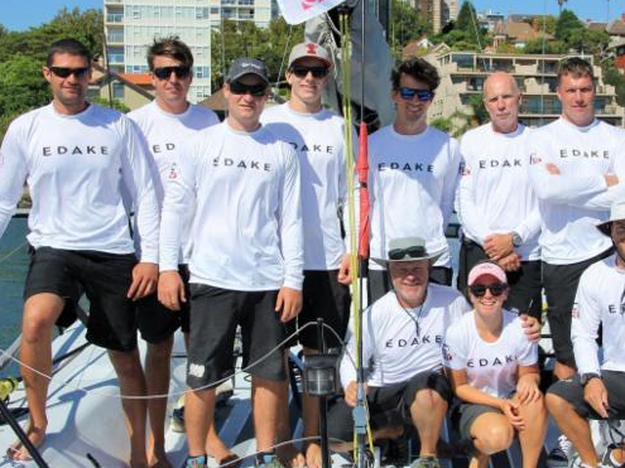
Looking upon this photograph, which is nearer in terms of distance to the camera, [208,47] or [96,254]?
[96,254]

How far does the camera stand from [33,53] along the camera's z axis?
2802 inches

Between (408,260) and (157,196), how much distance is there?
1379 mm

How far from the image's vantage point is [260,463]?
468cm

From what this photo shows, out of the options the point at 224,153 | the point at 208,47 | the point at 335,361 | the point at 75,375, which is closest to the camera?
the point at 335,361

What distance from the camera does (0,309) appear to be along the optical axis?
1718 centimetres

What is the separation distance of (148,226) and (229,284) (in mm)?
515

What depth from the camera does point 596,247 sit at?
16.0 feet

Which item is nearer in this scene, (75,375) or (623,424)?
(623,424)

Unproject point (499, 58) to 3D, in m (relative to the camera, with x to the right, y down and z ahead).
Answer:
(12.95, -12.18, 59.17)

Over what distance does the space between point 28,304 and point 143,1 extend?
250 ft

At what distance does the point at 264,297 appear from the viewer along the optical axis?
4392mm

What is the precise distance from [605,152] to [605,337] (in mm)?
1137

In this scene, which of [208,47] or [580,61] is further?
[208,47]

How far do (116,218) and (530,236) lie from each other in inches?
91.1

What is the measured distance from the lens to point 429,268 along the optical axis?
489cm

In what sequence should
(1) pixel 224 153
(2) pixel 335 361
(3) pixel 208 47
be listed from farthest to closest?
(3) pixel 208 47 > (1) pixel 224 153 > (2) pixel 335 361

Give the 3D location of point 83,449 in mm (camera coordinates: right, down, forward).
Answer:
(-1216, 1153, 4832)

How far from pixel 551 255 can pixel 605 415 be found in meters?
1.09

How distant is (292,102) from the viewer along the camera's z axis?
4.76 metres

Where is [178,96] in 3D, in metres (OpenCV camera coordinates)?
(-0.76, -0.78, 5.00)

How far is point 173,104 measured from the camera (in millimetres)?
5000

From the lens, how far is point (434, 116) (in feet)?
139
